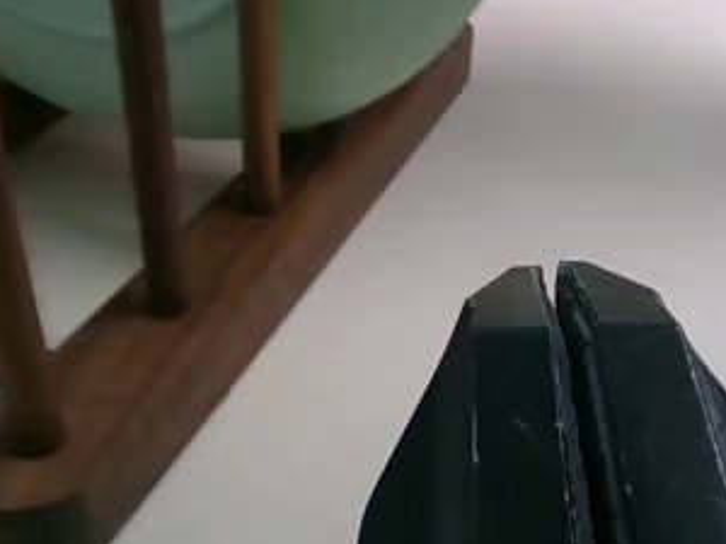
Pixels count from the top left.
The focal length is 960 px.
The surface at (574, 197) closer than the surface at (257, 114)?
No
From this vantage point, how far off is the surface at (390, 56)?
7.9 inches
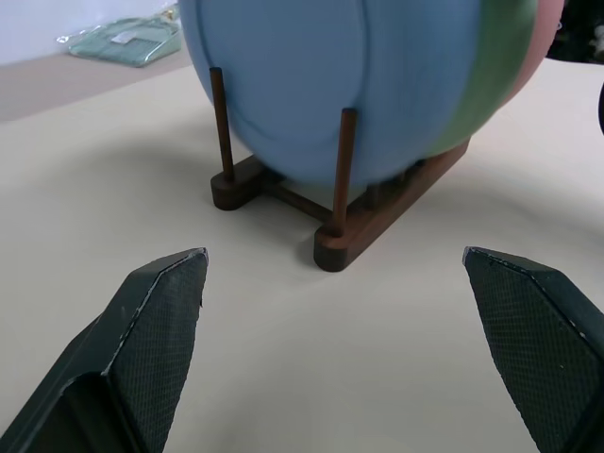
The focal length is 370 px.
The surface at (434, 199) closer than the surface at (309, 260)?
No
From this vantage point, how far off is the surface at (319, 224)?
10.1 inches
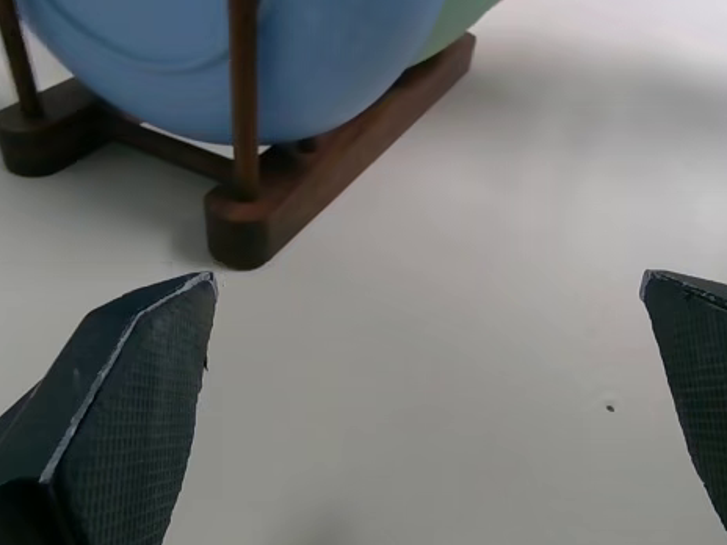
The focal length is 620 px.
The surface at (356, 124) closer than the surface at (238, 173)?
No
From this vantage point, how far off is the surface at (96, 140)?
9.3 inches
